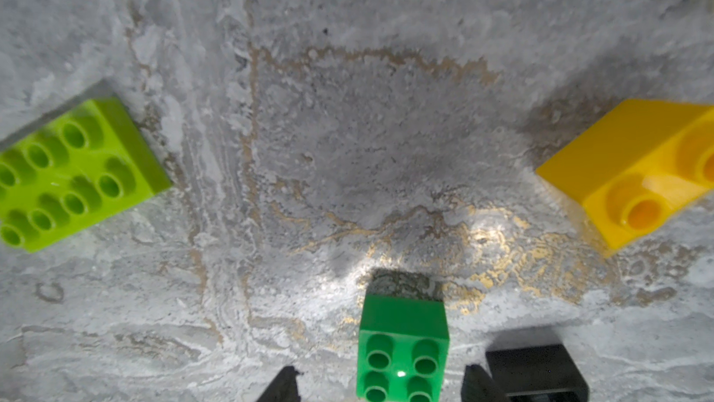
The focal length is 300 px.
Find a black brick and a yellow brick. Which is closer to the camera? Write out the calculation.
Black brick: at (538, 386), depth ≈ 10.9 cm
Yellow brick: at (646, 171), depth ≈ 6.7 cm
Compare the depths: 6.7 < 10.9
Closer to the camera: yellow brick
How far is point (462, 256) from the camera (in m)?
0.111
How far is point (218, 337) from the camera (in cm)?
13.4
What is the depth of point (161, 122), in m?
0.102
